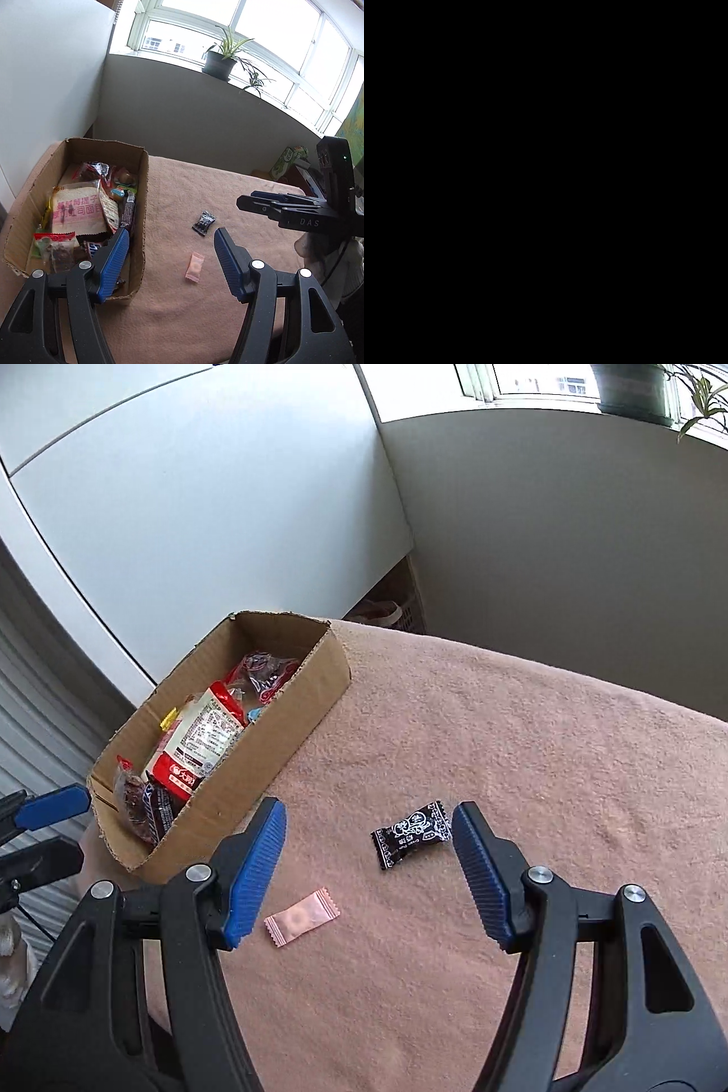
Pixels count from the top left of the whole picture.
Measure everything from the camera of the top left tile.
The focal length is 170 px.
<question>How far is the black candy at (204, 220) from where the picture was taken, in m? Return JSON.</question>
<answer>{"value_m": 0.306}</answer>
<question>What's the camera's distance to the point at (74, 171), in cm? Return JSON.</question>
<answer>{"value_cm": 28.7}</answer>
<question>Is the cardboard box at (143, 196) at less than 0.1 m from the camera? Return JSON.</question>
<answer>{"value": false}</answer>
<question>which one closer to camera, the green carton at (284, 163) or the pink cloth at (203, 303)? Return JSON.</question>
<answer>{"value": "pink cloth"}</answer>
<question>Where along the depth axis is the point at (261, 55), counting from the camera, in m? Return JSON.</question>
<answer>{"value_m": 1.132}</answer>
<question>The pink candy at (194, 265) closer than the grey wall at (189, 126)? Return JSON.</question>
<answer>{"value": true}</answer>
